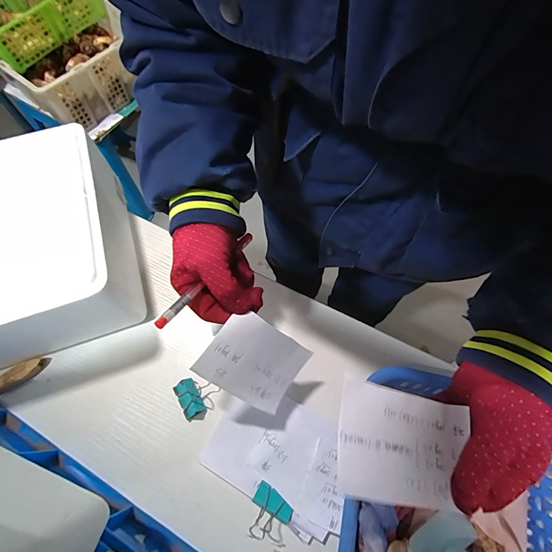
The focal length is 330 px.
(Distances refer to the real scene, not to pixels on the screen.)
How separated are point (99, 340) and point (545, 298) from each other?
450mm

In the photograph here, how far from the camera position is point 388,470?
0.234 metres

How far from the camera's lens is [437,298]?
1184 millimetres

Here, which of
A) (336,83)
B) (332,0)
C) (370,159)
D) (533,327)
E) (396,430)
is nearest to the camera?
(332,0)

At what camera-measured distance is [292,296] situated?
43.8cm

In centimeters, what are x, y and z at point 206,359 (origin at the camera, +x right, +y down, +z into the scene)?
(-6.3, 7.5, 30.4)

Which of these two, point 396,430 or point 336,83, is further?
point 396,430

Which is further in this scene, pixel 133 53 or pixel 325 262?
pixel 325 262

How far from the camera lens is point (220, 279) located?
11.45 inches

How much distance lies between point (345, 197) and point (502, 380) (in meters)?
0.231

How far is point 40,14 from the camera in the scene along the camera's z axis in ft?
2.671

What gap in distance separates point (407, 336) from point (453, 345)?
0.491ft

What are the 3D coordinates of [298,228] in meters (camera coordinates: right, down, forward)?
(0.038, -0.079, 0.549)

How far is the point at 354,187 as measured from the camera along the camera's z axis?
1.144 feet

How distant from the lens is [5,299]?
531 millimetres

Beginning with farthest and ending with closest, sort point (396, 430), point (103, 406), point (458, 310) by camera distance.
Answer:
1. point (458, 310)
2. point (103, 406)
3. point (396, 430)

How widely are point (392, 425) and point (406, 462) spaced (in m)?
0.025

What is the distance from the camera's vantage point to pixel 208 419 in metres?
0.388

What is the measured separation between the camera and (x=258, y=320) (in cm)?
31.5

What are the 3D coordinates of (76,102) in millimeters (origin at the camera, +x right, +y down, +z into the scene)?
(-502, -437, 846)

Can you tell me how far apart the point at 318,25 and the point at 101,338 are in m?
0.401

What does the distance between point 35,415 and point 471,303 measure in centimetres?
46.2

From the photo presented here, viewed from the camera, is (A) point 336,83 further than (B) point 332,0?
Yes
